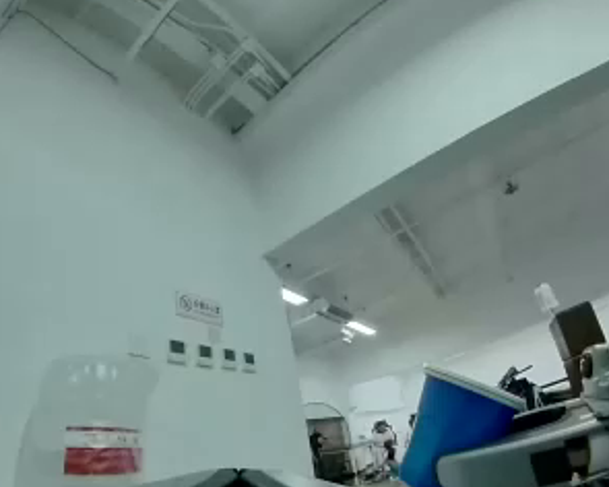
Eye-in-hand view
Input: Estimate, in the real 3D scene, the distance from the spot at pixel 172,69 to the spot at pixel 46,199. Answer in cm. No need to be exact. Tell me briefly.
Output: Approximately 166 centimetres.
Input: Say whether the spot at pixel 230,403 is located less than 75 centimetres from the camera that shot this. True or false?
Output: false
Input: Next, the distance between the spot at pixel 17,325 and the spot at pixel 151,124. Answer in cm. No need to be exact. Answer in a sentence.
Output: It's about 139 centimetres.
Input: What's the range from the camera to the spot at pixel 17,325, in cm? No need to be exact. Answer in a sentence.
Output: That's 61 centimetres.
